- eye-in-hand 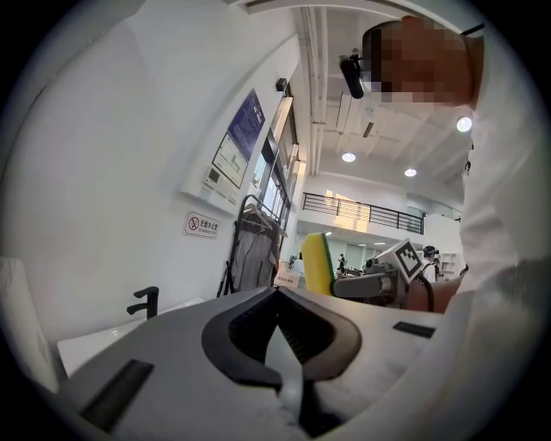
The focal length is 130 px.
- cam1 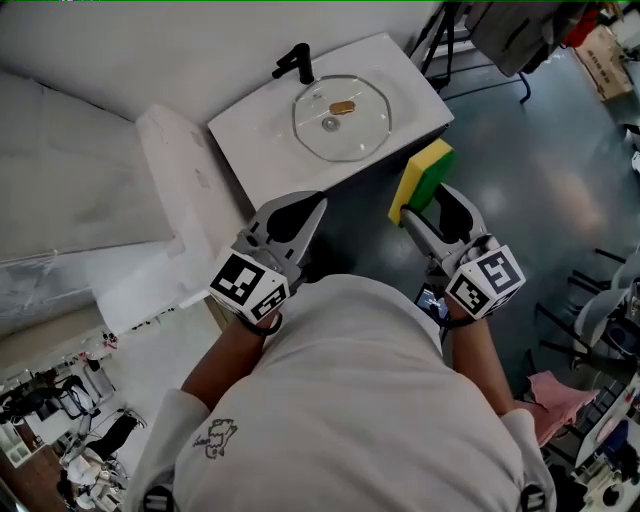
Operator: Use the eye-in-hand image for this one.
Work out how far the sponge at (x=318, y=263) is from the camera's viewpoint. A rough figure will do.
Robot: ~0.2 m
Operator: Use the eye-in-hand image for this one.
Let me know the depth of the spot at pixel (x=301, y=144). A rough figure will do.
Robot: ~4.0 m
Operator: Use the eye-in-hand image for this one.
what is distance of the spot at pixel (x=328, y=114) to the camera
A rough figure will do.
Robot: ~3.3 m
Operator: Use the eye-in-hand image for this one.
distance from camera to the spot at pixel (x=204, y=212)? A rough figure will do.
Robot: ~0.7 m
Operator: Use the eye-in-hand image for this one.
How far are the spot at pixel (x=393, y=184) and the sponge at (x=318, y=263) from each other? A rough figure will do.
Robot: ~6.9 m
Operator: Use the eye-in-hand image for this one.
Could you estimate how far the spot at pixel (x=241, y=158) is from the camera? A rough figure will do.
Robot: ~0.8 m
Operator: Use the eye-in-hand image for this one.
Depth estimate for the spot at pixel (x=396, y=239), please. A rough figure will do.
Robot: ~4.2 m
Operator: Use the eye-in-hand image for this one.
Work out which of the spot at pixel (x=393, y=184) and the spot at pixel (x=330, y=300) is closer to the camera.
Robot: the spot at pixel (x=330, y=300)
